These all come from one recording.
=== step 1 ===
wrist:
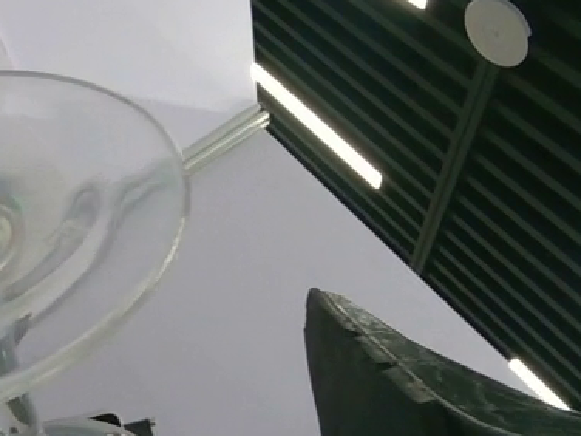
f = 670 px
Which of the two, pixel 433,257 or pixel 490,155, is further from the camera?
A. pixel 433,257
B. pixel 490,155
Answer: A.
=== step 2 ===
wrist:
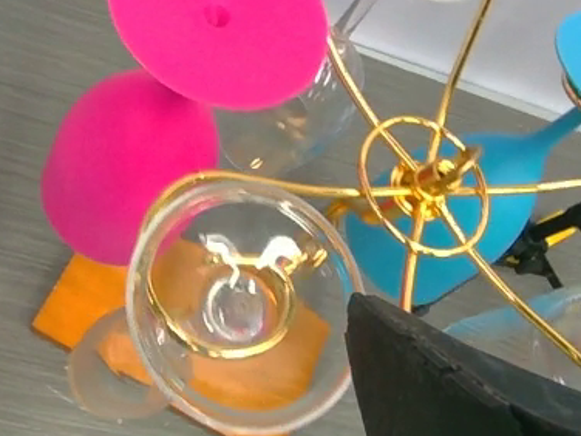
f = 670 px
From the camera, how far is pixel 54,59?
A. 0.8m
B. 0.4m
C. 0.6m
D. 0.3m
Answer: C.
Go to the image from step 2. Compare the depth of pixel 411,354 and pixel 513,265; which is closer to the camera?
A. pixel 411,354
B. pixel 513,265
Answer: A.
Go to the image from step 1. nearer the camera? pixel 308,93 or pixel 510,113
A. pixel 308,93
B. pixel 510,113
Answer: B.
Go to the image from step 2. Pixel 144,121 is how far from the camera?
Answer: 0.3m.
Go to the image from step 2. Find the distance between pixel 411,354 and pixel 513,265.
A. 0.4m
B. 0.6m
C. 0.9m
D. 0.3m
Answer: B.
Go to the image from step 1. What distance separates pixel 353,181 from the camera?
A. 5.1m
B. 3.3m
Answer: B.
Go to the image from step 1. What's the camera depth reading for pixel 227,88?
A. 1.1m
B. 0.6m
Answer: A.
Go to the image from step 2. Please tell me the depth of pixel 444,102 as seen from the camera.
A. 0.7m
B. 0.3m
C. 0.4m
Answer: B.
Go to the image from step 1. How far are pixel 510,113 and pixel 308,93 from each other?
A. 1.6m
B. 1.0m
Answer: B.
